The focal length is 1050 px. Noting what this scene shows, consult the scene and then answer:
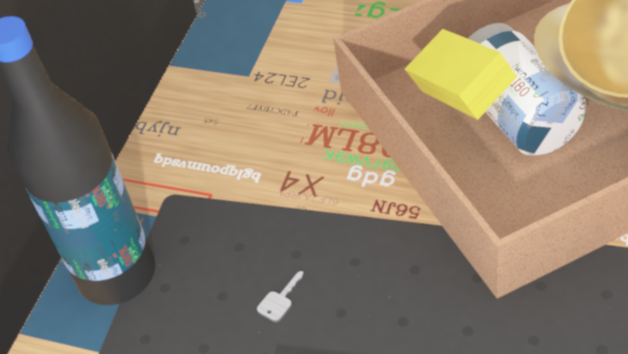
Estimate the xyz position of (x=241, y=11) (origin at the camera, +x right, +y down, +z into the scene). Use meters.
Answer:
(-0.083, -0.189, 1.207)

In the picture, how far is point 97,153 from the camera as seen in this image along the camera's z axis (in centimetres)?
84.0

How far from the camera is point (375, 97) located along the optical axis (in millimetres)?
998

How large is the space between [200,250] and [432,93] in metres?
0.27

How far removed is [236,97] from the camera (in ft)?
3.66

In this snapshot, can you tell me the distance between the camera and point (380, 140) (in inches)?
41.06

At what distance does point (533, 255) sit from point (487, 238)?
50 millimetres

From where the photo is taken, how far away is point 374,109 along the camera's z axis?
3.338 ft

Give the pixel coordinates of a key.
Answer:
(278, 301)

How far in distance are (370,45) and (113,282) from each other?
35.3 centimetres

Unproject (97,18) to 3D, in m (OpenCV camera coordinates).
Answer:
(-0.272, -0.199, 1.325)

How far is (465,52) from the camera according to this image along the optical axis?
3.176 ft

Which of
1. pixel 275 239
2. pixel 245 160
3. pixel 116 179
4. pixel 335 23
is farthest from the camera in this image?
pixel 335 23

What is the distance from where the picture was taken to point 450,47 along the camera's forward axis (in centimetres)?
98.8

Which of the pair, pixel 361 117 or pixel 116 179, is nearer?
pixel 116 179

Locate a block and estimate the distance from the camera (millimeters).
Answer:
(461, 73), 952 millimeters

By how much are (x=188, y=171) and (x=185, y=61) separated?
164mm

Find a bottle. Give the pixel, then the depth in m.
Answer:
[70,175], 0.829 m

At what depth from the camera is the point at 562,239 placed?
0.90 meters

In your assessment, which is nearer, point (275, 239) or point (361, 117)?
point (275, 239)
